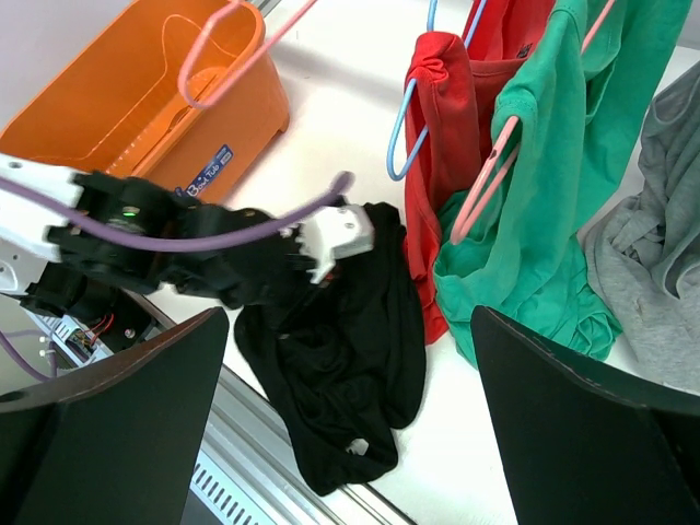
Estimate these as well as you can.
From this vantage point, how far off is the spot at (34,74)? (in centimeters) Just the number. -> 68.2
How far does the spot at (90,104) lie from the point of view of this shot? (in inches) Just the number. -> 25.9
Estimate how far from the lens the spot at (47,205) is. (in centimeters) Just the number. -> 29.1
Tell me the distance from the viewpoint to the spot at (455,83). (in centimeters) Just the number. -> 25.5
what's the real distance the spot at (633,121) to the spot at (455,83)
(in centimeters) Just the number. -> 24.5
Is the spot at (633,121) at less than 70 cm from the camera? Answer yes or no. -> Yes
